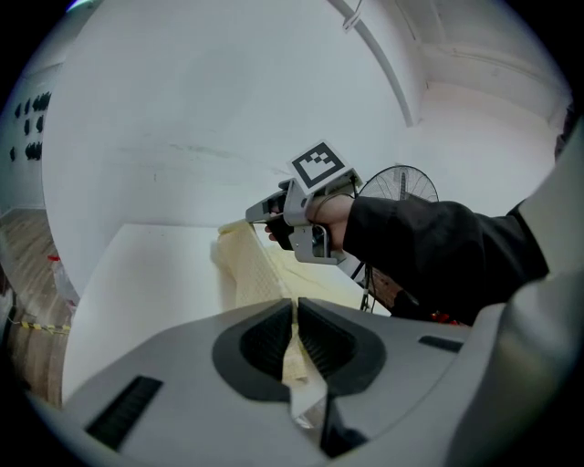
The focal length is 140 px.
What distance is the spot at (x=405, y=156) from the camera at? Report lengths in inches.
50.2 inches
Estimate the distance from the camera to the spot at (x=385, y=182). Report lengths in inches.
28.8 inches
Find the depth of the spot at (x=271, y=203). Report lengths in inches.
8.2 inches
